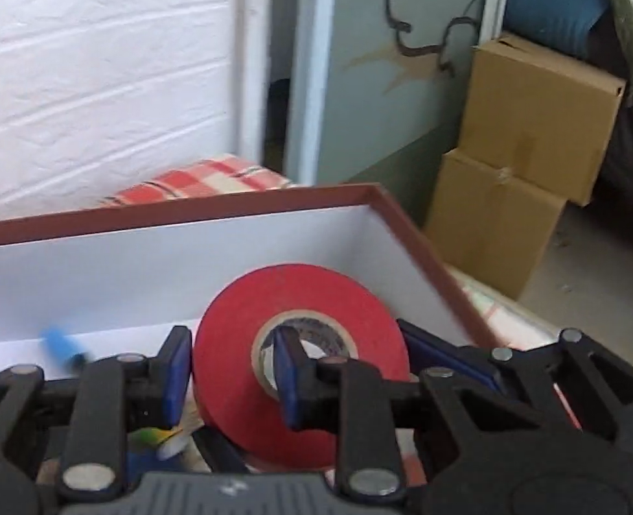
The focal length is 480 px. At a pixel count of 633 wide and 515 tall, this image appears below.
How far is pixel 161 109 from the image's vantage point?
484 millimetres

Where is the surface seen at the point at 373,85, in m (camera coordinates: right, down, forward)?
(0.105, -0.292, 0.797)

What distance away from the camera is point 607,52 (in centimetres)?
98.7

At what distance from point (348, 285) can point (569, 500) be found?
4.05 inches

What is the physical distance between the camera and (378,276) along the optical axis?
0.313m

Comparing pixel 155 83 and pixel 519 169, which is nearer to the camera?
pixel 155 83

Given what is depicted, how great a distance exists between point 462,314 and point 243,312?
141 mm

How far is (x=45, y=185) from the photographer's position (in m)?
0.407

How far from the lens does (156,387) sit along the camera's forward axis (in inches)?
3.70

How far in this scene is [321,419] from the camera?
99mm

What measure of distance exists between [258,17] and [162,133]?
7.08 inches

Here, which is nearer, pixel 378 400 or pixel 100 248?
pixel 378 400

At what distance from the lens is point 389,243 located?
0.985ft

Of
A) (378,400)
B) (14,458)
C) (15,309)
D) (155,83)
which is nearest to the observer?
(14,458)

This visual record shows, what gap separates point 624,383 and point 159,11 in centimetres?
48.0

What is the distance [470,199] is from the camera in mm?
1083

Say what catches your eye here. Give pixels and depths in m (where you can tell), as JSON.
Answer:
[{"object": "red tape roll", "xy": [300, 322]}, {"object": "open box", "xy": [142, 224], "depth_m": 0.258}]

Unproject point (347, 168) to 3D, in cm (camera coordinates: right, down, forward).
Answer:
(5.7, -15.5, 84.6)
